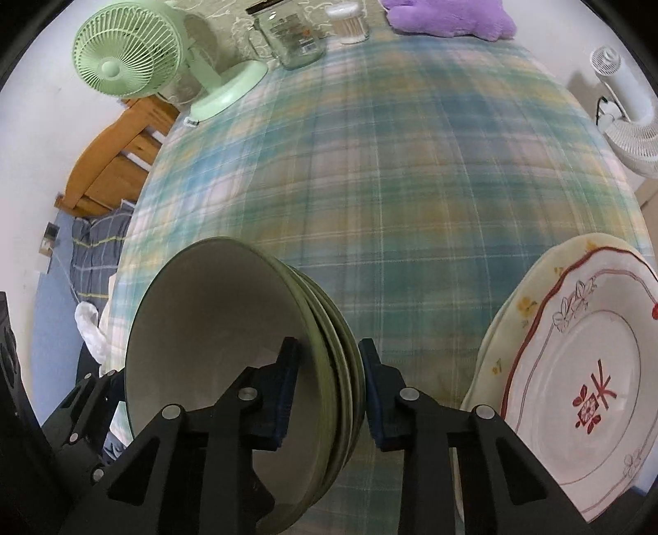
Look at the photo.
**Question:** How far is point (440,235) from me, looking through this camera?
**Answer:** The camera is separated from point (440,235) by 16 centimeters.

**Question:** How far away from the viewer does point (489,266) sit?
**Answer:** Point (489,266) appears at a camera distance of 14 centimeters.

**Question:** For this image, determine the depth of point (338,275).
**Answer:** The scene depth at point (338,275) is 18 centimeters.

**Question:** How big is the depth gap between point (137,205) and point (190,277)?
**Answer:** Point (137,205) is more remote from the camera than point (190,277) by 23 centimeters.

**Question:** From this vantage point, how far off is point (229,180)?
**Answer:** Point (229,180) appears at a camera distance of 25 centimeters.

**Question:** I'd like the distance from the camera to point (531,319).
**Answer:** Seen from the camera, point (531,319) lies at a depth of 9 centimeters.

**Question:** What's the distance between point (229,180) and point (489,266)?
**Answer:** A string stretched from point (229,180) to point (489,266) would measure 27 centimeters.

